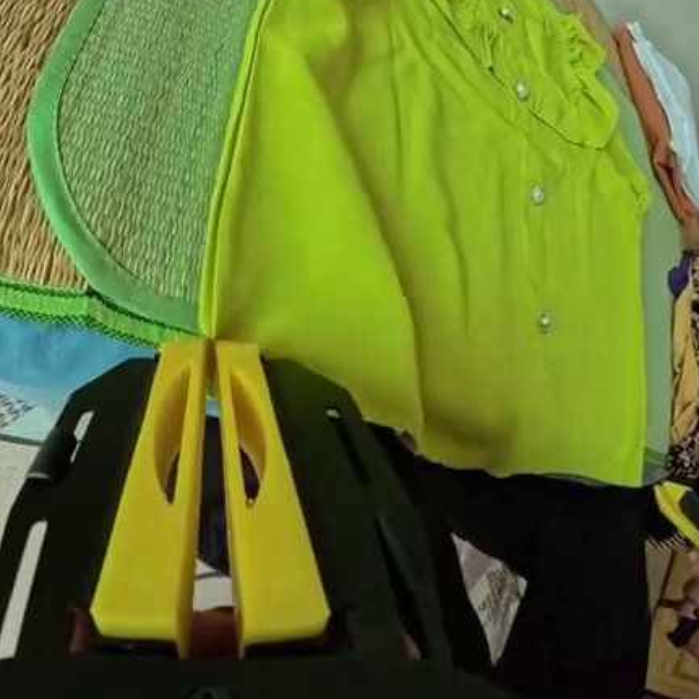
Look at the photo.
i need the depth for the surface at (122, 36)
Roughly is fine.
21 cm
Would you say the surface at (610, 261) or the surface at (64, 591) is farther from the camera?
the surface at (610, 261)
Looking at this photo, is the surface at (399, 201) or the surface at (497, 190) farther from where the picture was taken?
the surface at (497, 190)
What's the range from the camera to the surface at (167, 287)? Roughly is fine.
21 cm
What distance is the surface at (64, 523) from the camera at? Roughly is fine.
6 cm
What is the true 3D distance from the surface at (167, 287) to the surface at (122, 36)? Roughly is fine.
16 cm
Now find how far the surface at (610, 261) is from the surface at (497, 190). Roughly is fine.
26 cm
